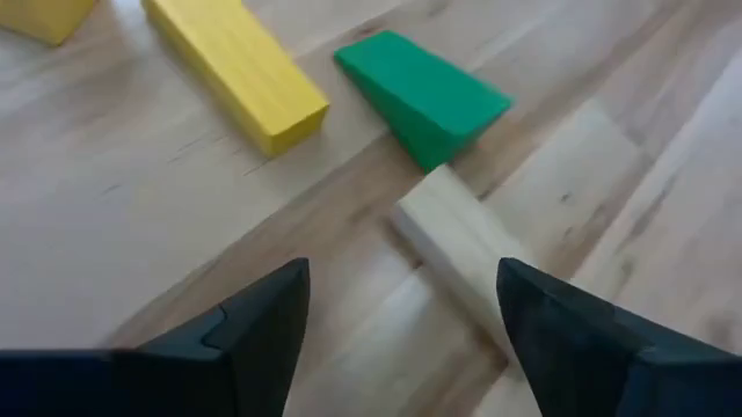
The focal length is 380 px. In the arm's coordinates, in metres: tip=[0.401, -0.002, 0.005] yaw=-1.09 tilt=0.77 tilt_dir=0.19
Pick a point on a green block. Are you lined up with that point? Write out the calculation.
Green block: at (438, 105)
Where the gripper would land if lowered vertically: (392, 286)
Gap right in the image ≈ 0.009 m
Gap up in the image ≈ 0.057 m
Image right, in the arm's axes = (cos(yaw), sin(yaw)) = (cos(-1.09), sin(-1.09)) = (0.462, -0.887)
Image up, in the arm's axes = (-sin(yaw), cos(yaw)) = (0.887, 0.462)
Move = gap right × image right + gap up × image up = 0.009 × (0.462, -0.887) + 0.057 × (0.887, 0.462) = (0.055, 0.018) m
Goal = tip + move = (0.401, -0.002) + (0.055, 0.018) = (0.456, 0.016) m
Length of the move = √(0.055² + 0.018²) = 0.058 m
Lined up (within 0.02 m)? 0.058 ≥ 0.02, so no
